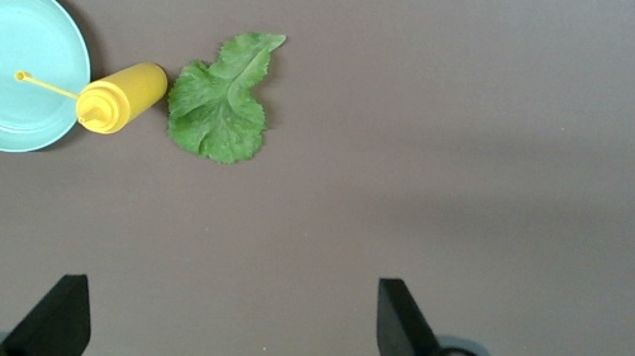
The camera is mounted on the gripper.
Question: Is the tool tip closer to the lettuce leaf or the yellow bottle? Tell me briefly.
Answer: I'd say the yellow bottle.

